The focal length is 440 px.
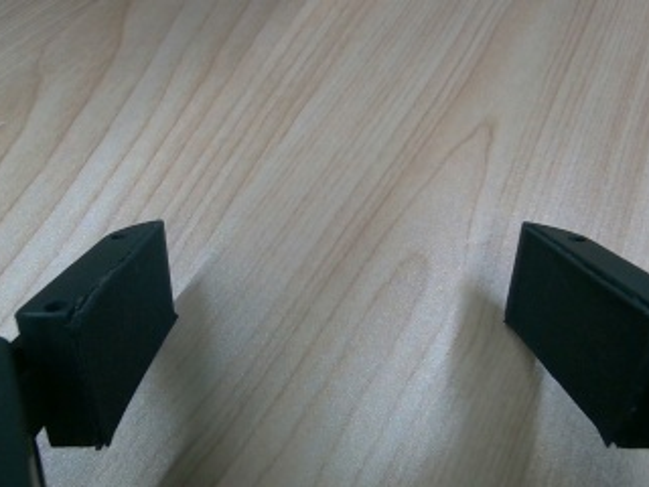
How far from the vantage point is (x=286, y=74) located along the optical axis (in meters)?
0.135

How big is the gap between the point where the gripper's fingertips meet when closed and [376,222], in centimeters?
1.1

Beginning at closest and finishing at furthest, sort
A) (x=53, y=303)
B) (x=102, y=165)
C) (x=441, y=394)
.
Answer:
1. (x=53, y=303)
2. (x=441, y=394)
3. (x=102, y=165)

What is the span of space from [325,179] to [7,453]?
0.091m

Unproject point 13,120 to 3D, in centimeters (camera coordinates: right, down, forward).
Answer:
(-9.1, -3.6, 12.3)

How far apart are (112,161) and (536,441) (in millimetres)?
123

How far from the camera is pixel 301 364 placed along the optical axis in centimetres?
9.7

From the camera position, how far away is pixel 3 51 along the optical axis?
0.135 metres

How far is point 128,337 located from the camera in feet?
0.233

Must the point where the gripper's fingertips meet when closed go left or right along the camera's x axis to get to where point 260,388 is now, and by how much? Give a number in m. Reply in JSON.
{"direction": "left", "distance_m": 0.019}

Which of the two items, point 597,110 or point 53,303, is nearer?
point 53,303

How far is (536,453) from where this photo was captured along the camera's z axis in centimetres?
9.1

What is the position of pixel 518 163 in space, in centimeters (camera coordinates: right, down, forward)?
(5.3, -2.2, 12.4)

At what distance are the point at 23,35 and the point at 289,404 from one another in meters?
0.144

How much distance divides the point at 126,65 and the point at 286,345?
10.1 cm

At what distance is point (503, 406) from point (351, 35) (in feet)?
0.387

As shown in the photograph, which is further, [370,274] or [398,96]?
[398,96]

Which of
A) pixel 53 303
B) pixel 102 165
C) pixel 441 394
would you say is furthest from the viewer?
pixel 102 165

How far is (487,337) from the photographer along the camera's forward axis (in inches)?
3.99

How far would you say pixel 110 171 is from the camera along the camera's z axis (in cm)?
11.7

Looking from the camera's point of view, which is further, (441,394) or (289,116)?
(289,116)

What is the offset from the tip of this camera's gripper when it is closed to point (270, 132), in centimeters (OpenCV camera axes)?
(-2.1, -3.3, 1.3)

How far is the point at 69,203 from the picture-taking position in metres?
0.112

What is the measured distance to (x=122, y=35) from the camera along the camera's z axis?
140 mm

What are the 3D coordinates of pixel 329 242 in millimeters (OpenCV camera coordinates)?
(1, 0, 110)

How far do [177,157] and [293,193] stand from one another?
3.4 centimetres

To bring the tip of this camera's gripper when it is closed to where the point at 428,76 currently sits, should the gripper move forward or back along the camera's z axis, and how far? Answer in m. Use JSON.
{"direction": "forward", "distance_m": 0.026}
